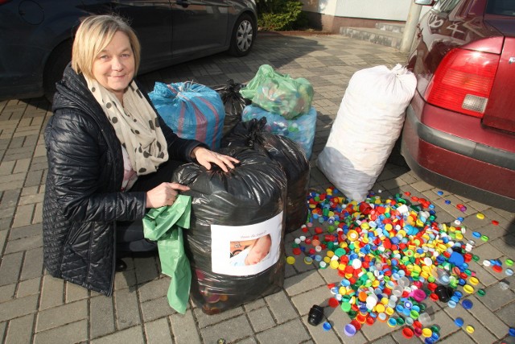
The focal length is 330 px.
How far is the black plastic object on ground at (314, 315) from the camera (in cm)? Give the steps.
Endpoints: (314, 304), (314, 326)
Actual size ≈ 12.3 cm
Size in the image = 326 − 304 = 22 px
Distance from the camera = focal length × actual size ÷ size in the image = 330 × 12.3 ÷ 22 = 184.5 cm
